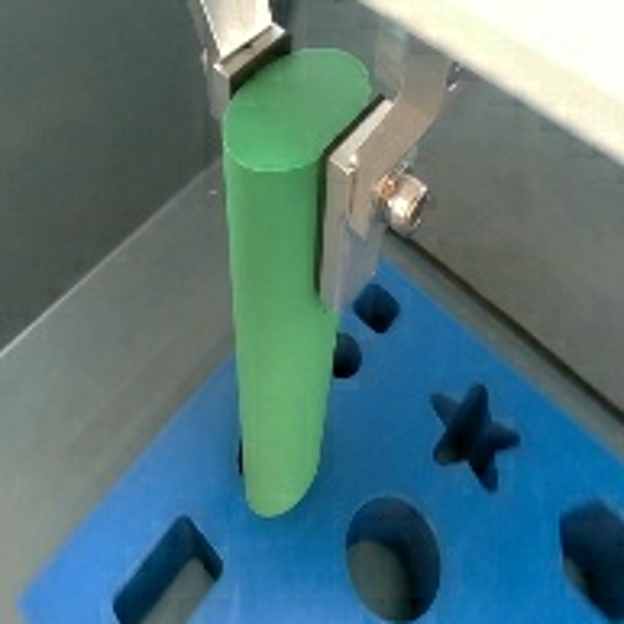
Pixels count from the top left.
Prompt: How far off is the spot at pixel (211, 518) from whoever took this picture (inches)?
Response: 8.9 in.

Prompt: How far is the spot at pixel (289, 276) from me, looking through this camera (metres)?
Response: 0.130 m.

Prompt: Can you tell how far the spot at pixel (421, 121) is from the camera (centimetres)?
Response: 11.0 cm.

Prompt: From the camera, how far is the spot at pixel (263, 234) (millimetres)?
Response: 121 mm.

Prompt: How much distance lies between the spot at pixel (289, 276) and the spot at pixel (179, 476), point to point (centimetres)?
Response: 13.4 cm.

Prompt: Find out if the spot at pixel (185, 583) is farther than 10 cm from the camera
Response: Yep.

